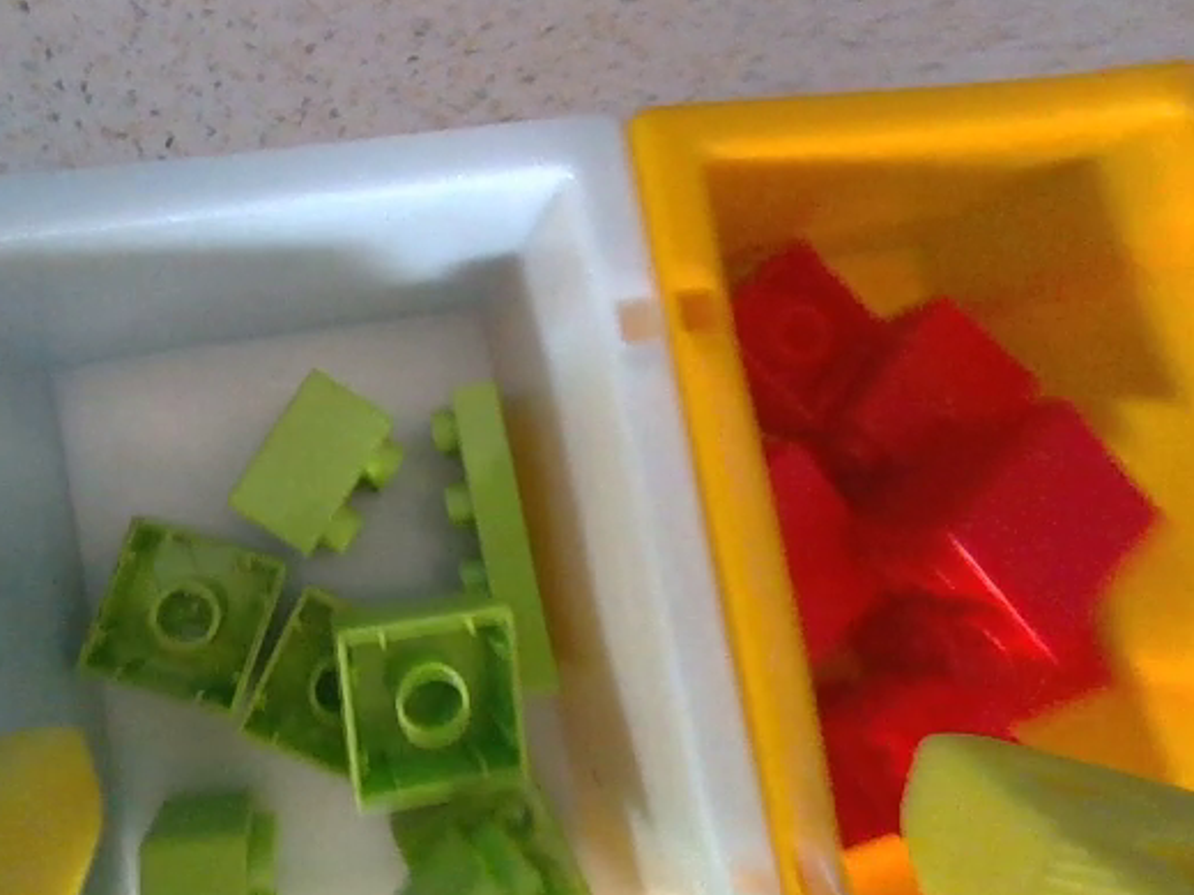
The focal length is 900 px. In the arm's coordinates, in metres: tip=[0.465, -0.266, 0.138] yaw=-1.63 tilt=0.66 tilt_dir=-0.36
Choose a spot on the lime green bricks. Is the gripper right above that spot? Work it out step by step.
Lime green bricks: at (431, 705)
Spot straight below the gripper: (413, 700)
Error right in the image: about 0.004 m
Error up in the image: about -0.001 m
Image right, in the arm's axes = (cos(yaw), sin(yaw)) = (cos(-1.63), sin(-1.63)) = (-0.059, -0.998)
Image up, in the arm's axes = (-sin(yaw), cos(yaw)) = (0.998, -0.059)
Move = error right * image right + error up * image up = 0.004 * (-0.059, -0.998) + (-0.001) * (0.998, -0.059) = (-0.001, -0.004) m
New position = tip + move = (0.465, -0.266) + (-0.001, -0.004) = (0.464, -0.270) m
Distance to move = sqrt((-0.001)^2 + (-0.004)^2) = 0.004 m
Lined up (within 0.02 m)? 0.004 < 0.02, so yes
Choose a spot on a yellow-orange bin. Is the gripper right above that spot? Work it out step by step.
Yellow-orange bin: at (707, 389)
Spot straight below the gripper: (413, 700)
Error right in the image: about 0.041 m
Error up in the image: about 0.052 m
Image right, in the arm's axes = (cos(yaw), sin(yaw)) = (cos(-1.63), sin(-1.63)) = (-0.059, -0.998)
Image up, in the arm's axes = (-sin(yaw), cos(yaw)) = (0.998, -0.059)
Move = error right * image right + error up * image up = 0.041 * (-0.059, -0.998) + 0.052 * (0.998, -0.059) = (0.049, -0.044) m
New position = tip + move = (0.465, -0.266) + (0.049, -0.044) = (0.514, -0.310) m
Distance to move = sqrt(0.049^2 + (-0.044)^2) = 0.066 m
Lined up (within 0.02 m)? 0.066 >= 0.02, so no
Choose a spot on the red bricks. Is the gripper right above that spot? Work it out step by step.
Red bricks: at (948, 500)
Spot straight below the gripper: (413, 700)
Error right in the image: about 0.098 m
Error up in the image: about 0.037 m
Image right, in the arm's axes = (cos(yaw), sin(yaw)) = (cos(-1.63), sin(-1.63)) = (-0.059, -0.998)
Image up, in the arm's axes = (-sin(yaw), cos(yaw)) = (0.998, -0.059)
Move = error right * image right + error up * image up = 0.098 * (-0.059, -0.998) + 0.037 * (0.998, -0.059) = (0.031, -0.100) m
New position = tip + move = (0.465, -0.266) + (0.031, -0.100) = (0.496, -0.366) m
Distance to move = sqrt(0.031^2 + (-0.100)^2) = 0.105 m
Lined up (within 0.02 m)? 0.105 >= 0.02, so no
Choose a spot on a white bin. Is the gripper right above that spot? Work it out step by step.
White bin: at (210, 219)
Spot straight below the gripper: (413, 700)
Error right in the image: about -0.035 m
Error up in the image: about 0.074 m
Image right, in the arm's axes = (cos(yaw), sin(yaw)) = (cos(-1.63), sin(-1.63)) = (-0.059, -0.998)
Image up, in the arm's axes = (-sin(yaw), cos(yaw)) = (0.998, -0.059)
Move = error right * image right + error up * image up = -0.035 * (-0.059, -0.998) + 0.074 * (0.998, -0.059) = (0.076, 0.031) m
New position = tip + move = (0.465, -0.266) + (0.076, 0.031) = (0.541, -0.235) m
Distance to move = sqrt(0.076^2 + 0.031^2) = 0.082 m
Lined up (within 0.02 m)? 0.082 >= 0.02, so no
